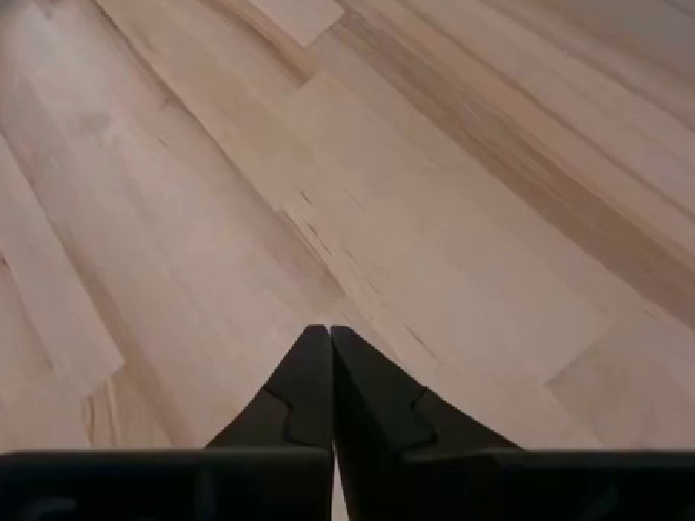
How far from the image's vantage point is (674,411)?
0.254 metres

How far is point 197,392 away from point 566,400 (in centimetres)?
20.3

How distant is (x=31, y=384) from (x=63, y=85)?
0.840 ft

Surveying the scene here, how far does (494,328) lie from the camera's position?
11.04 inches

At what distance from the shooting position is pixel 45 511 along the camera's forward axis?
0.035 meters

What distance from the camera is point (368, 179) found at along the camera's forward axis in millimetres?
324

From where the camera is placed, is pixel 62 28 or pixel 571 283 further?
pixel 62 28

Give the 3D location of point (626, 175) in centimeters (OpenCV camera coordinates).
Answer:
(15.3, -4.7, 29.5)

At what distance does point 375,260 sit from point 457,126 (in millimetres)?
100

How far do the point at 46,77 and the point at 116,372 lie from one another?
0.283 m

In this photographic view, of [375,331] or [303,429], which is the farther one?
[375,331]

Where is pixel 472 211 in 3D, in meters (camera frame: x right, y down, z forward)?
(0.072, -0.029, 0.304)

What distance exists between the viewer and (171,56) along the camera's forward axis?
1.292 feet

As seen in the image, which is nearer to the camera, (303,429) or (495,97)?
(303,429)

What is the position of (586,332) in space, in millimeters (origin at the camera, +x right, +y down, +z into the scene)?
(122, 37, 272)

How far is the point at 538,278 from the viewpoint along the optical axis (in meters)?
0.285

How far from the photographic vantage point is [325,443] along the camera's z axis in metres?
0.061

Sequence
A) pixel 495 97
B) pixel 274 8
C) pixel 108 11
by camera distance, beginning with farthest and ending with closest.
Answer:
pixel 108 11 > pixel 274 8 > pixel 495 97

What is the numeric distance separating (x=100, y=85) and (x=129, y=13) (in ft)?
0.248

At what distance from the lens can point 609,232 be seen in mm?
286

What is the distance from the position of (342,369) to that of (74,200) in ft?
1.169

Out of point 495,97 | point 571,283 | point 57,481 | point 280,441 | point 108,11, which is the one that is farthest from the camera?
point 108,11

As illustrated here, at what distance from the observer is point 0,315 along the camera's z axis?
1.133ft
